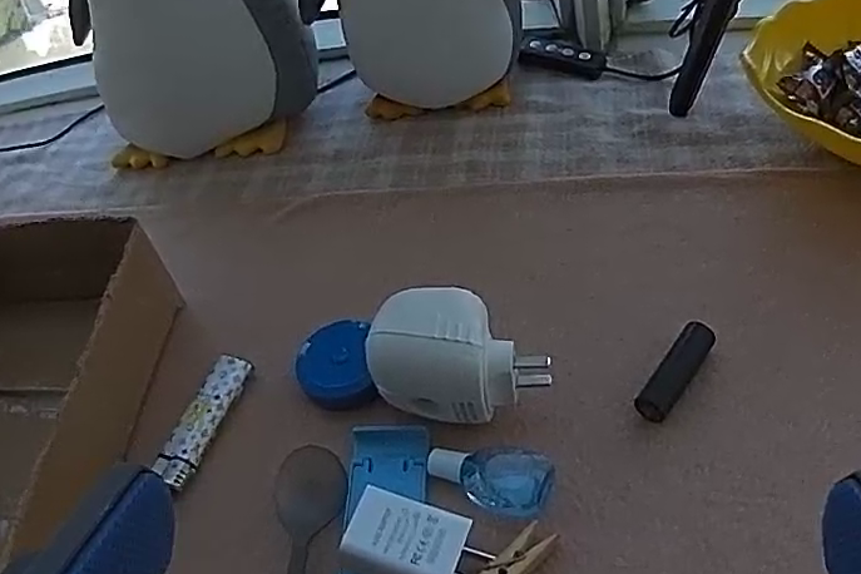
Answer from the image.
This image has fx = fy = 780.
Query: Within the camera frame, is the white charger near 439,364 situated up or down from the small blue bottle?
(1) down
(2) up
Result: 2
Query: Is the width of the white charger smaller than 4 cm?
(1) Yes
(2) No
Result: 2
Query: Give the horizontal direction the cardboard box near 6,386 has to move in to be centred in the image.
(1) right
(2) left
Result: 1
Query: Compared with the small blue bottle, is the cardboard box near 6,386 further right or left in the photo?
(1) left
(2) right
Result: 1
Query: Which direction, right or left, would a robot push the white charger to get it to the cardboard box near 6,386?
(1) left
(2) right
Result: 1
